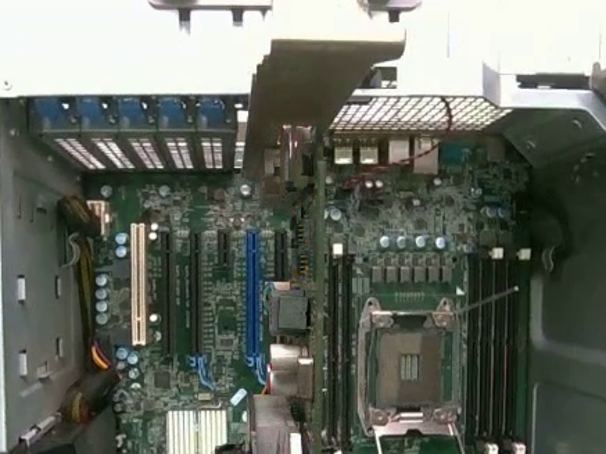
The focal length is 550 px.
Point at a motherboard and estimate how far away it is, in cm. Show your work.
Pixel: (200, 264)
Edge pixels: (109, 342), (525, 329)
Size in the image = √((525 − 109)² + (342 − 329)²) = 416 px
Real size ≈ 30.8 cm
Depth = focal length × real size ÷ size in the image = 550 × 30.8 ÷ 416 = 40.7 cm
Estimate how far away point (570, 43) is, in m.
0.418
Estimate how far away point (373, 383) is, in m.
0.404
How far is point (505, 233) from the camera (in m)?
0.403
